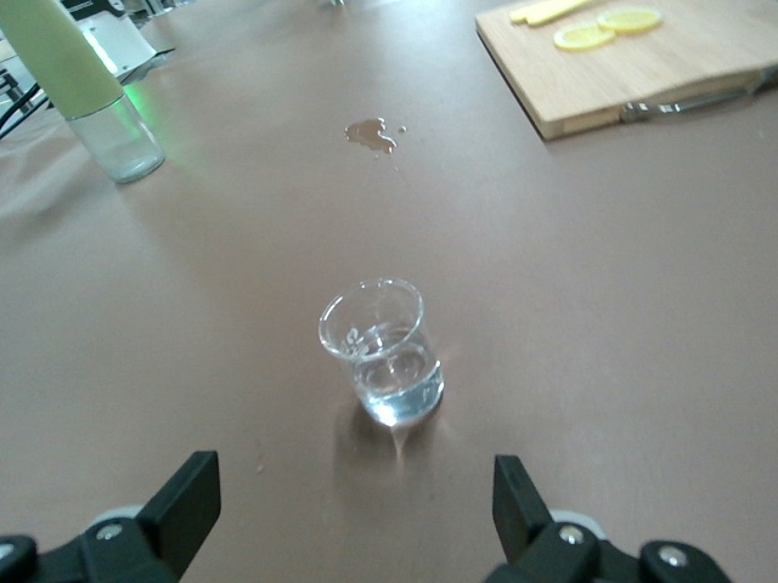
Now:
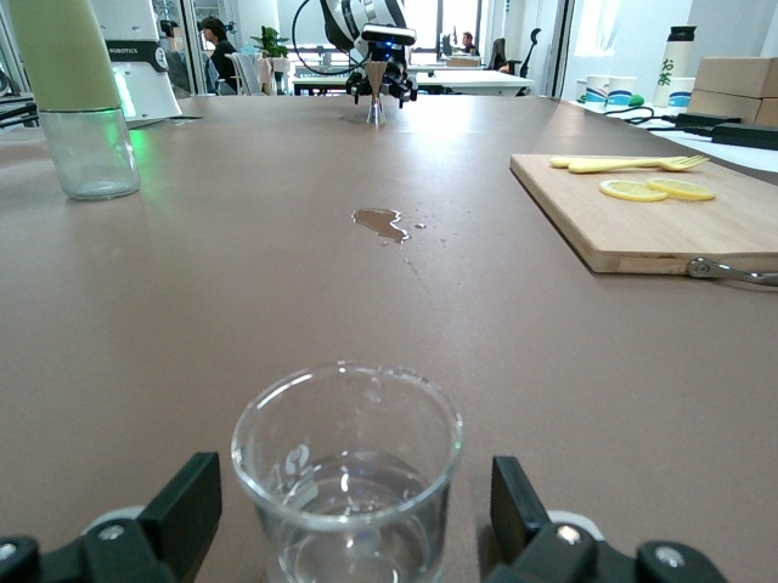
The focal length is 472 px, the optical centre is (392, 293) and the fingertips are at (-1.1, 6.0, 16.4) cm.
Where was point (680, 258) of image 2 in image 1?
[612, 109]
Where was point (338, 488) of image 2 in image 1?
[377, 345]
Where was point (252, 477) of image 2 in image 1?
[334, 348]
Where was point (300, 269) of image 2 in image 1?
[319, 199]
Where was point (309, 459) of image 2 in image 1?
[358, 334]
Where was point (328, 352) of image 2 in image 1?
[357, 265]
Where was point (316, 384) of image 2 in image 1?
[350, 298]
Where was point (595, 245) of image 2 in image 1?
[542, 117]
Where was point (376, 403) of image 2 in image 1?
[383, 298]
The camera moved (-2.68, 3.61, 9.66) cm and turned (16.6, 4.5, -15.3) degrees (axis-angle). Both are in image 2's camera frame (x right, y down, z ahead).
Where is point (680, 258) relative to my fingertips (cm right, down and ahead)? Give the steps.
In image 1: (612, 109)
Lens distortion: small
Corrected for the turn = (612, 109) rotated by (-16.6, -4.5, 15.3) degrees = (579, 310)
Parallax in x = 579 - 680 = -101 px
Pixels from centre = 579 - 392 = 187 px
Depth = (focal length × move right - pixels from centre × move ahead) / parallax = (472 × (-2.68) - 187 × 9.66) / (-101) = (-1264.96 - 1806.42) / (-101) = -3071.38 / (-101) = 30.4 cm
Right of the camera ≈ 18.8 cm
Down from the camera ≈ -2.3 cm
From the fingertips = (right, down, depth) - fingertips = (18.8, -2.3, 30.4) - (-1.1, 6.0, 16.4) = (19.9, -8.3, 14.0) cm
Between the fingers? no
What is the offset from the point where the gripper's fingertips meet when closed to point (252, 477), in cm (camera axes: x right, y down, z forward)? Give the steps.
In image 1: (334, 348)
Lens distortion: small
Corrected for the turn = (334, 348) rotated by (-16.6, -4.5, 15.3) degrees = (257, 471)
Parallax in y = 471 - 477 = -6 px, too small to triangulate
Estimated depth ≈ 15.5 cm
Right of the camera = (x - centre x) × depth / focal length = (252 - 392) × 15.5 / 472 = -4.6 cm
Down from the camera = (y - centre y) × depth / focal length = (477 - 293) × 15.5 / 472 = 6.0 cm
From the fingertips = (right, down, depth) - fingertips = (-4.6, 6.0, 15.5) - (-1.1, 6.0, 16.4) = (-3.5, 0.0, -0.9) cm
Between the fingers? maybe
